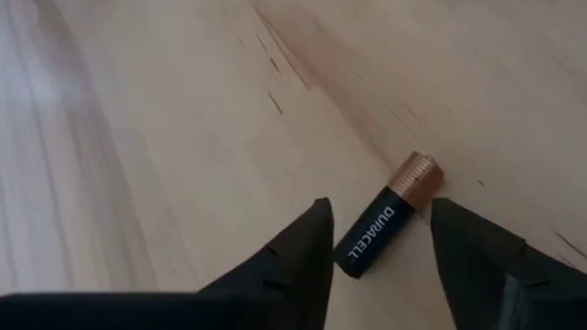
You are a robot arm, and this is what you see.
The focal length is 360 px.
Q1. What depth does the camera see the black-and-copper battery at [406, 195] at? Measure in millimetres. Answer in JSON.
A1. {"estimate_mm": 127}

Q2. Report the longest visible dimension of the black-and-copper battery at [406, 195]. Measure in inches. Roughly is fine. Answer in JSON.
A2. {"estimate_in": 2}

